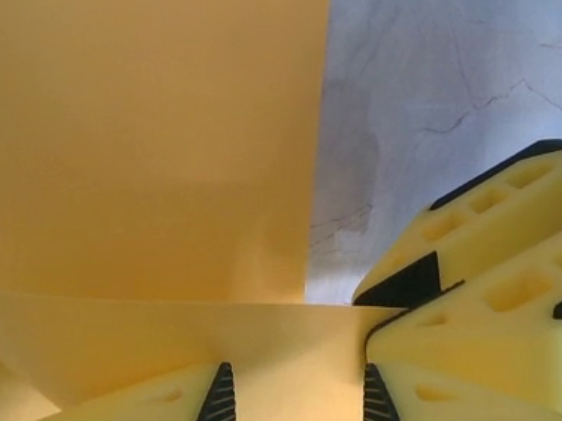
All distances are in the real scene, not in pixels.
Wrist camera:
**Question:** Can you estimate how far the point at (195, 115) is from the point at (335, 359)?
**Answer:** About 0.056 m.

**Question:** Does the point at (133, 151) appear closer to the camera than the point at (265, 209) in this picture?
**Answer:** yes

**Question:** Of the two, the point at (335, 359) and the point at (431, 135), which one is farther back?
**Answer:** Probably the point at (431, 135).

**Question:** How far is the point at (96, 36) to the point at (133, 151)?
**Answer:** Roughly 0.021 m in a straight line.

